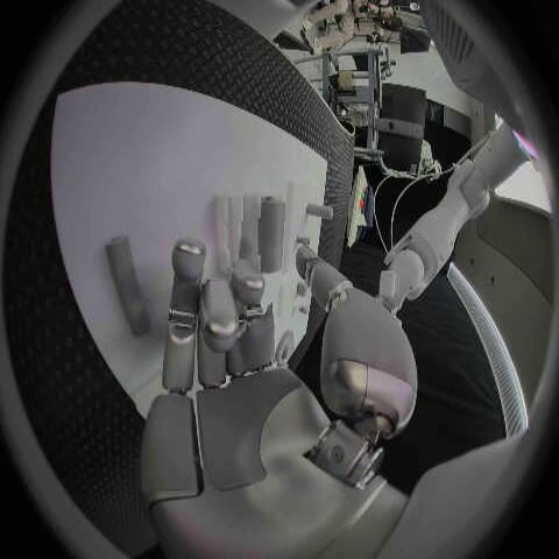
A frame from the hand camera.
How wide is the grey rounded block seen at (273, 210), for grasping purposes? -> It's about 0.024m across.
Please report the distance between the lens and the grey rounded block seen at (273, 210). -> Its depth is about 0.140m.
